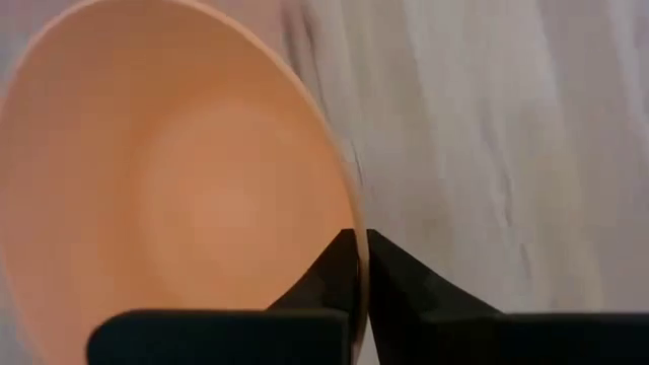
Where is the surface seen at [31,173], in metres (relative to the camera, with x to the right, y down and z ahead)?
(-0.129, -0.005, 0.142)

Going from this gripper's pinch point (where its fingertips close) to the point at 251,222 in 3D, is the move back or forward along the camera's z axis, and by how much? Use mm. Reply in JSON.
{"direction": "forward", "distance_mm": 46}

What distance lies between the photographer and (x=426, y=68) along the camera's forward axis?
0.815 feet

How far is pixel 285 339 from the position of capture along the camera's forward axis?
3.5 cm

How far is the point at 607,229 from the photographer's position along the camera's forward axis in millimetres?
228

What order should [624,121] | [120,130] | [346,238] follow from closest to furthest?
1. [346,238]
2. [120,130]
3. [624,121]

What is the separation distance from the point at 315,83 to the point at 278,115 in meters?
0.126

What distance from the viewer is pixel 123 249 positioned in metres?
0.164

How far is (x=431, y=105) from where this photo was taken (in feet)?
0.807

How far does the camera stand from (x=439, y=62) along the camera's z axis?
0.248m

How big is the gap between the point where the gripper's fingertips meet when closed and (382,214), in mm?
138

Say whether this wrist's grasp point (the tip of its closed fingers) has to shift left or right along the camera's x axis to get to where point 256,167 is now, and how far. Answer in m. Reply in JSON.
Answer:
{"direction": "left", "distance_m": 0.043}

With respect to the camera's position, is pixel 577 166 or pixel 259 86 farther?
pixel 577 166

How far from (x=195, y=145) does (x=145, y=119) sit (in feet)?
0.086

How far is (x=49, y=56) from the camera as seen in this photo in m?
0.126

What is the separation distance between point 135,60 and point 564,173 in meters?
0.273

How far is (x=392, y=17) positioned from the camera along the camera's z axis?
254 millimetres

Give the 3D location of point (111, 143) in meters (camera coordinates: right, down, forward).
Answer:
(-0.104, -0.020, 0.157)

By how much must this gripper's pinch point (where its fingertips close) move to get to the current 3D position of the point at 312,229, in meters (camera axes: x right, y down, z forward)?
(-0.016, 0.001, 0.036)

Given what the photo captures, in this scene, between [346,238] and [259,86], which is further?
[259,86]

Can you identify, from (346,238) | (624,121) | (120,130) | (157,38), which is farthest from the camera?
(624,121)

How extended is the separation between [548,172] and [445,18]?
5.42 inches

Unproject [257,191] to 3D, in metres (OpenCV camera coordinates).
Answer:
(-0.032, 0.003, 0.153)

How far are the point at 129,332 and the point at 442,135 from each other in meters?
0.241

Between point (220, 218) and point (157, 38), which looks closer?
point (157, 38)

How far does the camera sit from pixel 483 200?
0.780 ft

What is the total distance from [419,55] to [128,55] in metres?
0.197
